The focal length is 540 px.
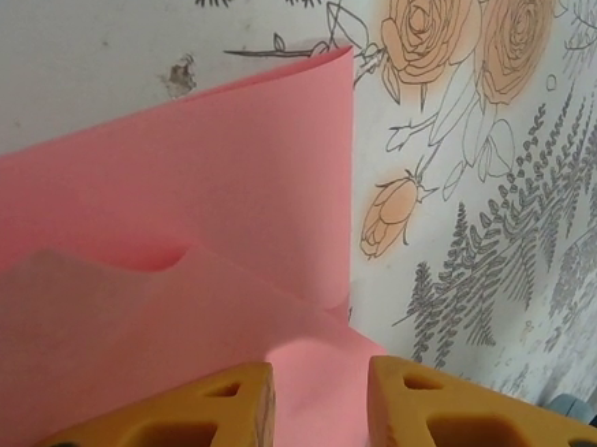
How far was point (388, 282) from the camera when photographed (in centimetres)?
12.2

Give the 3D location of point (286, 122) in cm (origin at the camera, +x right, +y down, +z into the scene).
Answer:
(-0.2, -1.5, 7.7)

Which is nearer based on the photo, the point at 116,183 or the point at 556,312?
the point at 116,183

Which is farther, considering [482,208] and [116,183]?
[482,208]

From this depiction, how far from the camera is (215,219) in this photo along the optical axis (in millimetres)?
74

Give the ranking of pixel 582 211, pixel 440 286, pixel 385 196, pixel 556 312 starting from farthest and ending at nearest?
pixel 556 312 > pixel 582 211 > pixel 440 286 > pixel 385 196

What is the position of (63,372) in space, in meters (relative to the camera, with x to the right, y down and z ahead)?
(-0.028, 0.018, 0.066)

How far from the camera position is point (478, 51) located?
11.2 cm

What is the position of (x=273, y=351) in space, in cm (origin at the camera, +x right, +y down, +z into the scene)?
(-0.4, 2.2, 9.6)

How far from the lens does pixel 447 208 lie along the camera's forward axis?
130 millimetres

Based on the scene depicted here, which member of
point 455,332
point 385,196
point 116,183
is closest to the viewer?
point 116,183

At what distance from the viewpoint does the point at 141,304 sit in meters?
0.070

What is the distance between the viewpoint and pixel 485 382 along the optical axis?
22.0 cm

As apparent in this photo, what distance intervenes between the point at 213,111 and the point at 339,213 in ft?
0.120

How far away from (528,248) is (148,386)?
0.157m

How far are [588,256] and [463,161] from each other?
19.9 cm

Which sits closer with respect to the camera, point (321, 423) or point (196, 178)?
point (196, 178)

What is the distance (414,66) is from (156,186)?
0.181 feet

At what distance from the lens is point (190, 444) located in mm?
74

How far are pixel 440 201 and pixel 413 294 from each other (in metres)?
0.025

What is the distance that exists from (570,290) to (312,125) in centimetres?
25.0

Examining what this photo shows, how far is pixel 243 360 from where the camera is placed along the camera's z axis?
0.297ft

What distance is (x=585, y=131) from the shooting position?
0.639 ft
